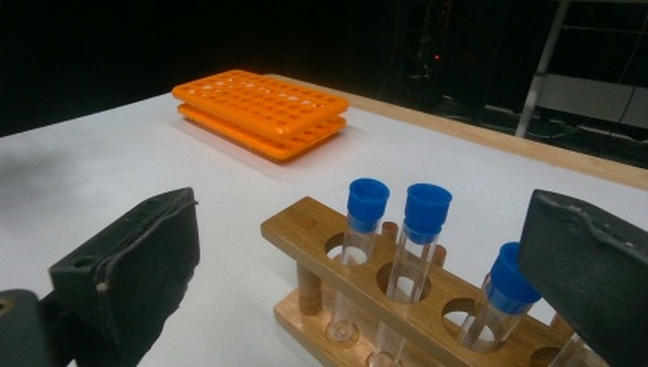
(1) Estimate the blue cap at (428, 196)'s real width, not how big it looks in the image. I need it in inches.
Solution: 0.6
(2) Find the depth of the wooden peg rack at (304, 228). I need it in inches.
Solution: 6.6
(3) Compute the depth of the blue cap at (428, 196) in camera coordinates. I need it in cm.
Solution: 12.6
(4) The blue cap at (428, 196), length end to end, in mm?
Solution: 23
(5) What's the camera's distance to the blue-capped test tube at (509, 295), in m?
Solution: 0.102
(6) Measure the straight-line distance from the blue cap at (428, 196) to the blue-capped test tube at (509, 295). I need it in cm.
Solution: 4.2
